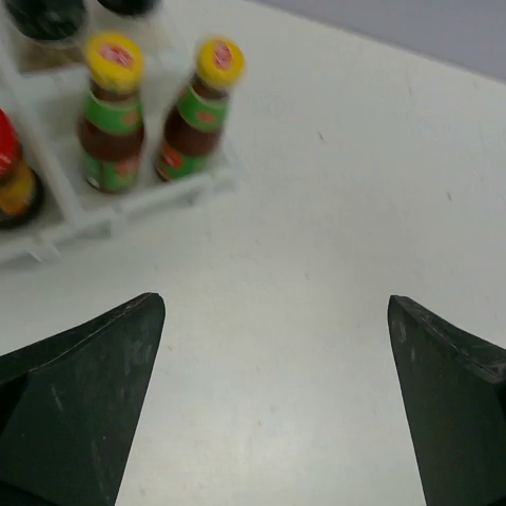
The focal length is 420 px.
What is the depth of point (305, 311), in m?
0.471
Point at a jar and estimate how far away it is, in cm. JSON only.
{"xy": [194, 123], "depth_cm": 32.6}
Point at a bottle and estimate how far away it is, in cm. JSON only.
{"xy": [112, 134], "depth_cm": 30.3}
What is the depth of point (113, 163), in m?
0.344
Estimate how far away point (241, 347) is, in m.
0.437
